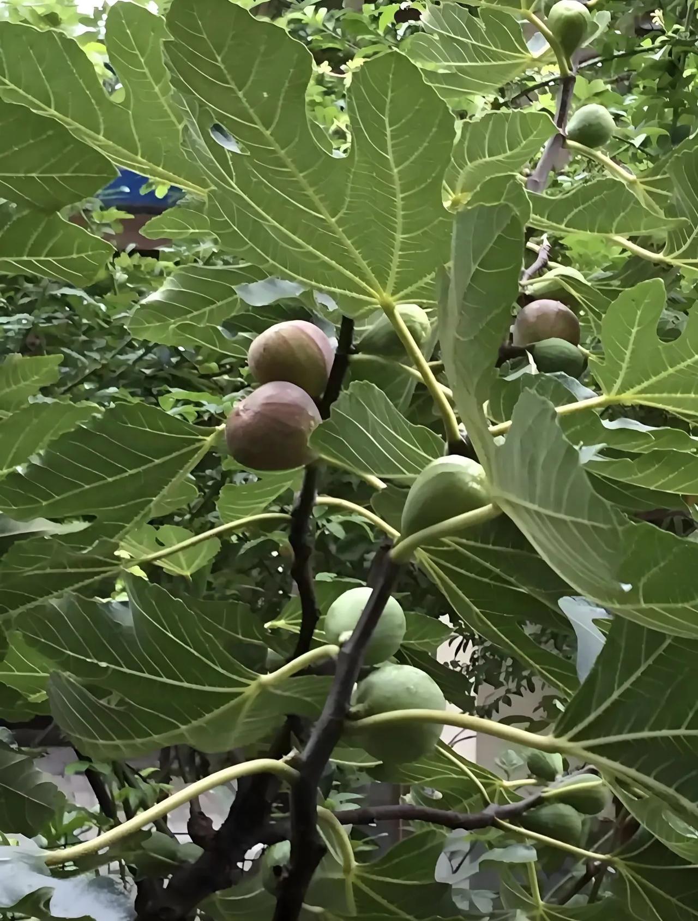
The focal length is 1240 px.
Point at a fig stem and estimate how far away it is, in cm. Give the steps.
Location: (169, 806)
Endpoints: (46, 861), (283, 761)
Size in pixels = sqrt((283 - 46)^2 + (861 - 761)^2) = 257 px
Actual size ≈ 11.3 cm
Depth = focal length * actual size / size in pixels = 1240 * 11.3 / 257 = 54.5 cm
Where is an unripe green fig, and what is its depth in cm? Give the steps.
Location: (398, 698)
Endpoints: (397, 665), (399, 764)
Size in pixels = sqrt((399 - 397)^2 + (764 - 665)^2) = 99 px
Actual size ≈ 4.5 cm
Depth = focal length * actual size / size in pixels = 1240 * 4.5 / 99 = 56.4 cm
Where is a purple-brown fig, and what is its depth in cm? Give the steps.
Location: (272, 428)
Endpoints: (235, 459), (310, 397)
Size in pixels = sqrt((310 - 235)^2 + (459 - 397)^2) = 97 px
Actual size ≈ 4.6 cm
Depth = focal length * actual size / size in pixels = 1240 * 4.6 / 97 = 58.8 cm
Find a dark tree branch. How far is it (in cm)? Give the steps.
Location: (307, 504)
Endpoints: (291, 657), (343, 317)
Size in pixels = sqrt((343 - 291)^2 + (657 - 317)^2) = 344 px
Actual size ≈ 17.3 cm
Depth = focal length * actual size / size in pixels = 1240 * 17.3 / 344 = 62.4 cm
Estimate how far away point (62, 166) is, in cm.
59.1
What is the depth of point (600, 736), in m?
0.541
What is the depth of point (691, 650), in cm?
51.3
